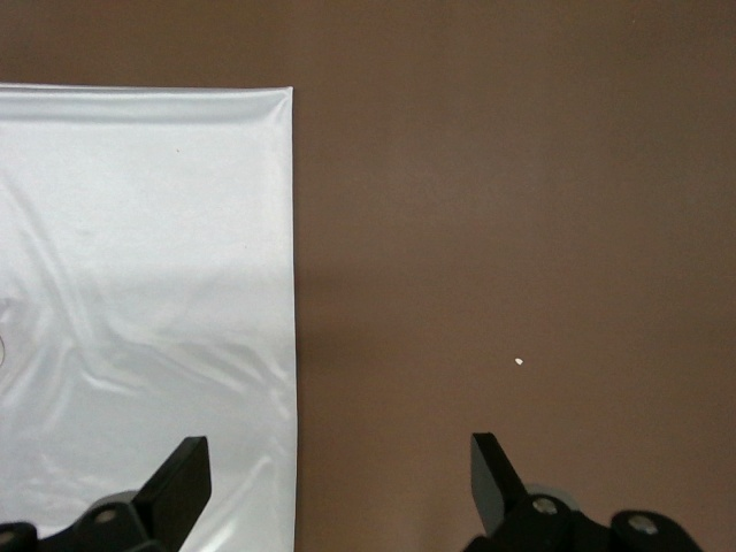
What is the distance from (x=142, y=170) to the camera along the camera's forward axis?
569 millimetres

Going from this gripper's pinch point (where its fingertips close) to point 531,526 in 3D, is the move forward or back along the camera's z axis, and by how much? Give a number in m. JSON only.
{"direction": "back", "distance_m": 0.066}

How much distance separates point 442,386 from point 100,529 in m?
0.540

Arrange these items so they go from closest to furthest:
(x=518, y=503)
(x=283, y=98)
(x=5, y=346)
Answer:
(x=518, y=503)
(x=283, y=98)
(x=5, y=346)

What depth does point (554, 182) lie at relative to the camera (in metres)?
0.573

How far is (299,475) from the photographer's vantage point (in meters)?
0.620

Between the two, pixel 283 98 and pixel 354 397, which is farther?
pixel 354 397

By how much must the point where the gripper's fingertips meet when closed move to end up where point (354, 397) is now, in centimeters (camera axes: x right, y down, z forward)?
(-1.1, 10.3, 44.3)

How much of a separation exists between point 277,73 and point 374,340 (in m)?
0.365

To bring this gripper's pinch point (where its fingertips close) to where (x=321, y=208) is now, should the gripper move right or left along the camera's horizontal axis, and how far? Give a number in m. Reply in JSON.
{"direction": "left", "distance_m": 0.053}

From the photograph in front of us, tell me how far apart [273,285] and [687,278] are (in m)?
0.551

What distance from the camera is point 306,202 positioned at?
57.6 centimetres

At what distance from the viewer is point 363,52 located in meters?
0.553

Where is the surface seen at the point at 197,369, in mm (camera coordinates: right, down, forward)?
(-235, 124, 600)

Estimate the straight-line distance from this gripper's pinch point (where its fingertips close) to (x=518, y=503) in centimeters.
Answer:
7.2

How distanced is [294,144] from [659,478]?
68.1 centimetres

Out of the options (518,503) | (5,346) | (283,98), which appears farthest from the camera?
(5,346)

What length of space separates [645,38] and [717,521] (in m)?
0.668

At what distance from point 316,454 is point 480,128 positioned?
1.604ft

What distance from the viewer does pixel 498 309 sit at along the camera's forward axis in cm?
59.3

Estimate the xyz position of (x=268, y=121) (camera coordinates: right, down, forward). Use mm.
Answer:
(-129, -198, 562)

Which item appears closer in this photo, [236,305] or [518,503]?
[518,503]

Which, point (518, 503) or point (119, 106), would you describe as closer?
point (518, 503)

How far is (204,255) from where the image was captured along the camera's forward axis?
58.3cm

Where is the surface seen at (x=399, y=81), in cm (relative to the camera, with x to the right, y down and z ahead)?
(3.6, -24.8, 55.8)

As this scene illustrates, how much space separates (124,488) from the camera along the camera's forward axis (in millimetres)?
621

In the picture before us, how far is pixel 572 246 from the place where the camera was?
0.583m
